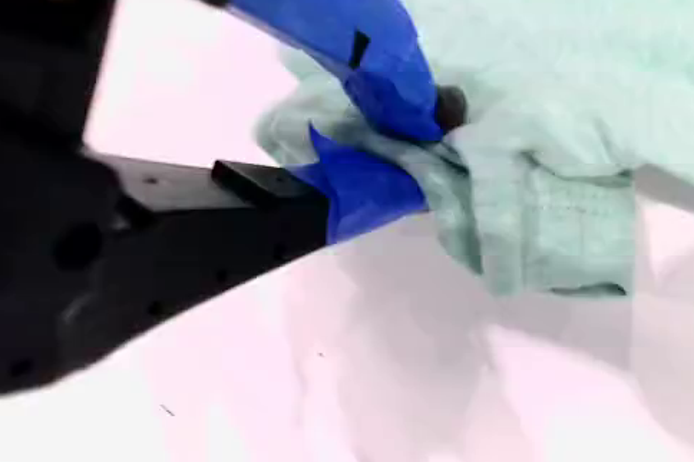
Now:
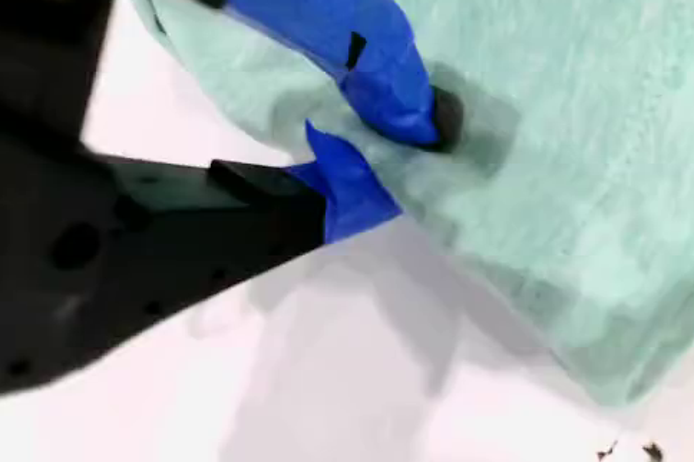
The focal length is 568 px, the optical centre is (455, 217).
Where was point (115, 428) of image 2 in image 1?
out of view
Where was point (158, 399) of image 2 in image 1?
out of view
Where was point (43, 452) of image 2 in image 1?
out of view
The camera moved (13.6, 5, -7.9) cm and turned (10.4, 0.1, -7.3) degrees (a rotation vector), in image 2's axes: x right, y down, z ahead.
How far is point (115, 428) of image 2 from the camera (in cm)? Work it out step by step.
Same point in image 1: out of view, so can't triangulate
Depth by eye ~ 15.2 cm
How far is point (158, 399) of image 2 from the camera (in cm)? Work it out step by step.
Same point in image 1: out of view, so can't triangulate
Depth by eye ~ 14.4 cm
